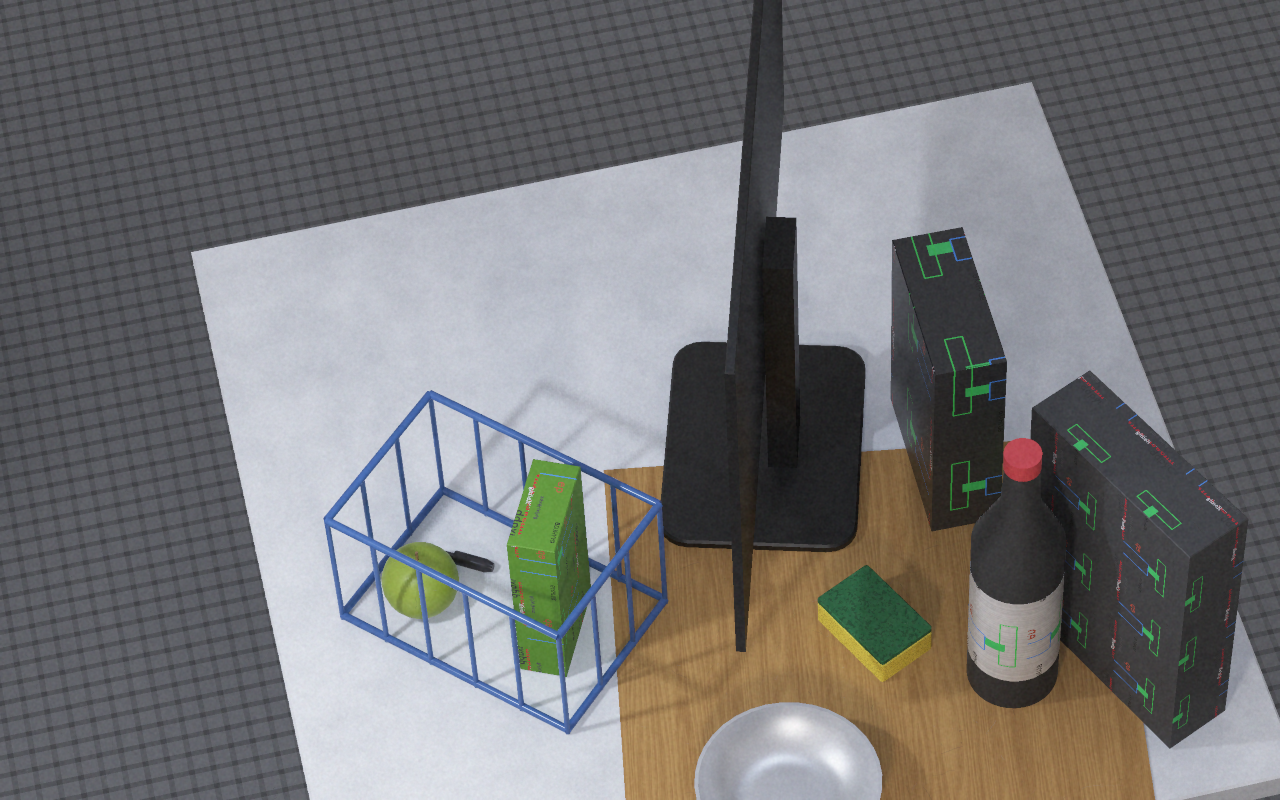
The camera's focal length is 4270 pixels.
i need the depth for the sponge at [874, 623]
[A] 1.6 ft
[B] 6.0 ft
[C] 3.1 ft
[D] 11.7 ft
[D] 11.7 ft
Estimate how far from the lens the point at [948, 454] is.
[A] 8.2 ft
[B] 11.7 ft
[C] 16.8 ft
[B] 11.7 ft
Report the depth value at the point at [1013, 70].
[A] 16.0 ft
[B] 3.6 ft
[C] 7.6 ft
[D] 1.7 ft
[A] 16.0 ft
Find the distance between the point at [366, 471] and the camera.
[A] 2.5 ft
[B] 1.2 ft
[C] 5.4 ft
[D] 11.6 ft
[D] 11.6 ft
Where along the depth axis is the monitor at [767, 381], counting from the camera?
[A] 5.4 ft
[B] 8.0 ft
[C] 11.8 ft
[C] 11.8 ft
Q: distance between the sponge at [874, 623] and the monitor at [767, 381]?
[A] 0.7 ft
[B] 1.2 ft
[A] 0.7 ft
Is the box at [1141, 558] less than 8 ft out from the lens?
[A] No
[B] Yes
[A] No
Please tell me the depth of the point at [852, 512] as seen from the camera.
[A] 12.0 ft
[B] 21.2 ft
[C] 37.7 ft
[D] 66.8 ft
[A] 12.0 ft
